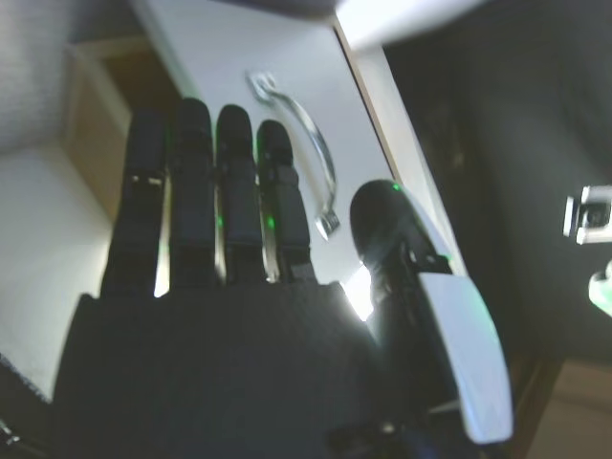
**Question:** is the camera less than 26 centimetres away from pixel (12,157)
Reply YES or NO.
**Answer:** NO.

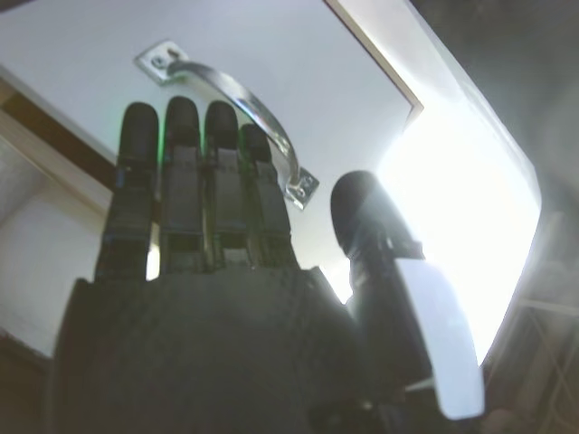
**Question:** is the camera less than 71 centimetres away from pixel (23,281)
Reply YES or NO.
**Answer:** YES.

